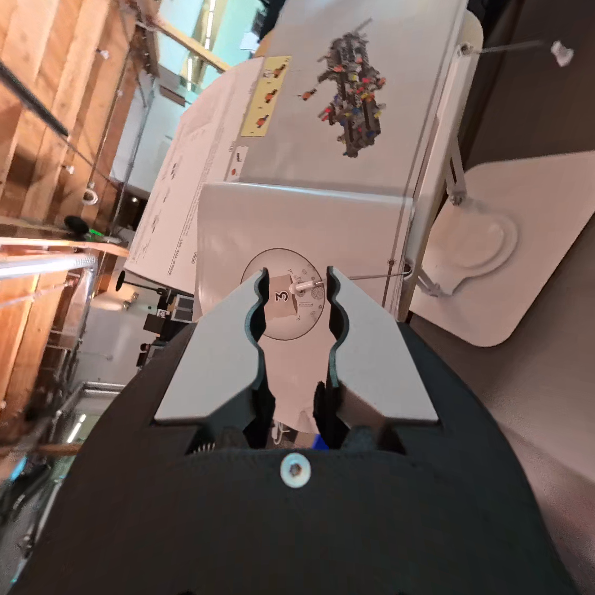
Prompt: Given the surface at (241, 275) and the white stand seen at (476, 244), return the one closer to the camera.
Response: surface at (241, 275)

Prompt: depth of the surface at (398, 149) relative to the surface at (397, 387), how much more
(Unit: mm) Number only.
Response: 147

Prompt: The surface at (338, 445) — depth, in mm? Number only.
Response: 288

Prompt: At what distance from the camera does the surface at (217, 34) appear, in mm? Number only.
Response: 4901

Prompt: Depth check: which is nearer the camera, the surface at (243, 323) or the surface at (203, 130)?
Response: surface at (243, 323)

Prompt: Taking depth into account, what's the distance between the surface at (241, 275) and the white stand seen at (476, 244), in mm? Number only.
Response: 296

